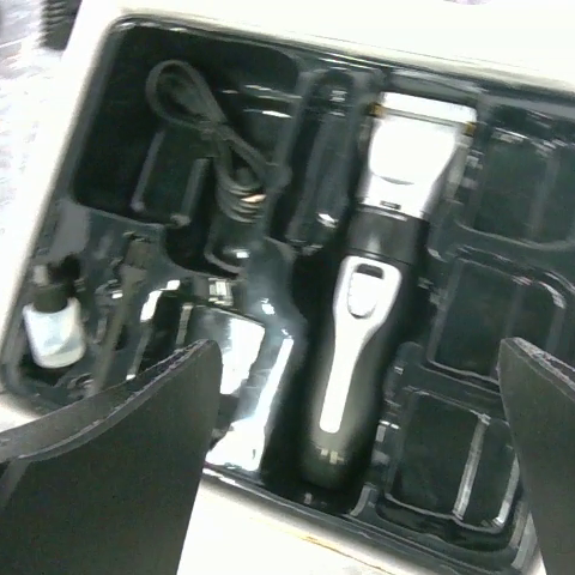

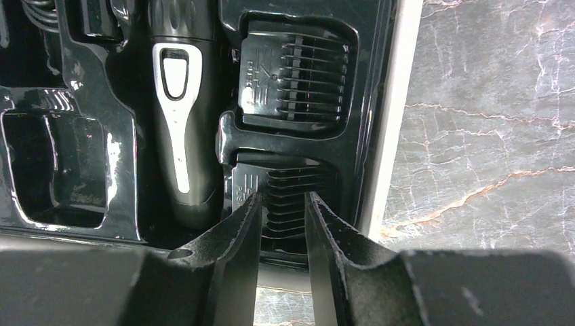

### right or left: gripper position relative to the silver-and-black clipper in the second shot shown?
right

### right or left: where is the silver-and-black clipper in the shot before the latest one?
right

